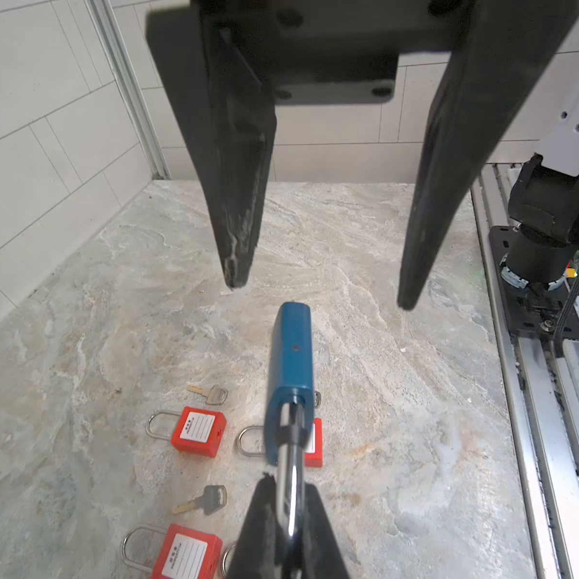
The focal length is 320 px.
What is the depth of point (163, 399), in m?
0.39
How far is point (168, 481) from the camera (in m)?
0.33
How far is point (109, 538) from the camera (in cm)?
30.0
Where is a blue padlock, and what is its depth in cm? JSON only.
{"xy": [290, 382], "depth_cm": 9.7}
